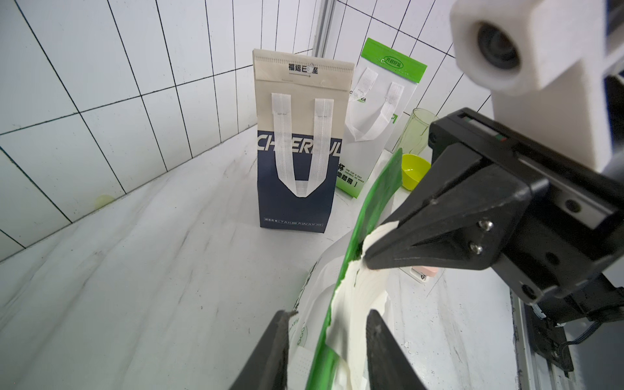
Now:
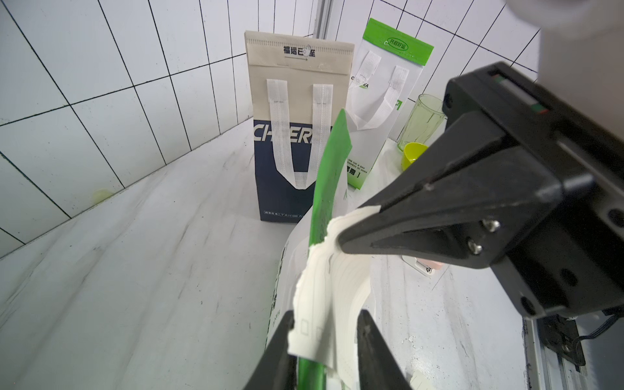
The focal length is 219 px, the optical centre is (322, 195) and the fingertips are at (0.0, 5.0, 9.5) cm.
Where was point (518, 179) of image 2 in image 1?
[499, 187]
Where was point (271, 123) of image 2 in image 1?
[274, 134]
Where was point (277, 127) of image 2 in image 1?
[280, 138]
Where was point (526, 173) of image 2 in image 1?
[503, 181]
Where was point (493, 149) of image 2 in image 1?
[475, 168]
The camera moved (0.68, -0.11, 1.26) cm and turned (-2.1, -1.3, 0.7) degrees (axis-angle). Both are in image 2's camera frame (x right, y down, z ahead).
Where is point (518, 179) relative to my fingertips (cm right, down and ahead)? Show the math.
Match in image 1: (499, 187)
Lens distortion: small
Corrected for the turn = (499, 187) rotated by (2.1, 1.3, -0.7) degrees = (508, 176)
Shift in x = 508 − 518 = -10 px
Pixels from centre = 508 − 322 = 186 px
Depth = (focal length × move right − pixels from centre × move ahead) / shift = (219 × 0.68 − 186 × 1.26) / (-10) = (148.92 − 234.36) / (-10) = -85.44 / (-10) = 8.5 cm
Right of the camera = (x − centre x) × depth / focal length = (518 − 322) × 8.5 / 219 = 7.6 cm
Down from the camera = (y − centre y) × depth / focal length = (179 − 195) × 8.5 / 219 = -0.6 cm
Offset = (right, down, depth) − fingertips = (7.6, -0.6, 8.5) − (0.0, 5.0, 9.5) = (7.6, -5.6, -1.0) cm
Between the fingers? no
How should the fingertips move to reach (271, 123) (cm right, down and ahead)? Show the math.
Match in image 1: (274, 134)
Lens distortion: small
Corrected for the turn = (274, 134) rotated by (2.1, 1.3, -0.7) degrees = (278, 126)
Shift in x = 278 − 271 = 7 px, too small to triangulate
Depth ≈ 28.5 cm
Right of the camera ≈ -6.6 cm
Down from the camera ≈ -8.8 cm
Offset = (right, down, depth) − fingertips = (-6.6, -8.8, 28.5) − (0.0, 5.0, 9.5) = (-6.6, -13.8, 19.0) cm
Between the fingers? no
